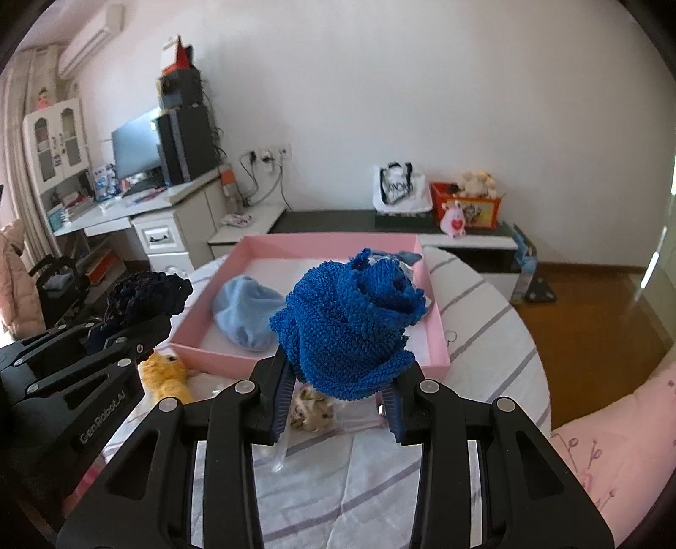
Q1. whats closer to the camera point (239, 387) or point (385, 76)
Answer in a sentence.
A1. Point (239, 387) is closest.

Q2. whats closer to the camera point (348, 270) or point (264, 83)
Answer in a sentence.
A2. Point (348, 270) is closest.

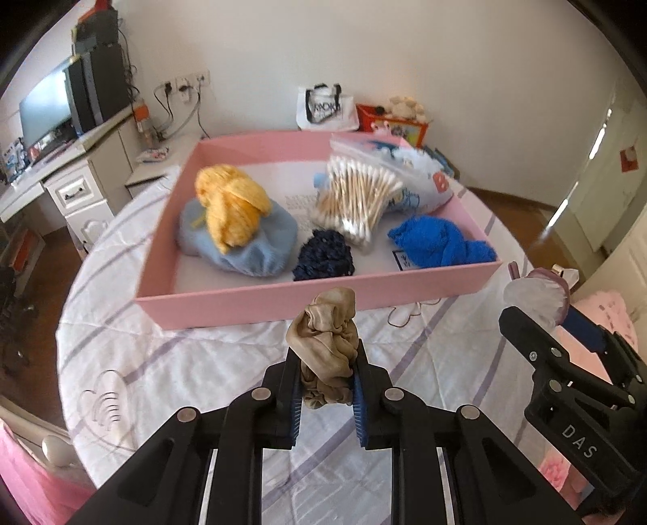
Q3. whats closer to the camera point (500, 410) or point (163, 141)
Answer in a sentence.
A3. Point (500, 410) is closest.

Q4. whats closer to the camera point (354, 152) or point (343, 447)
Answer in a sentence.
A4. Point (343, 447) is closest.

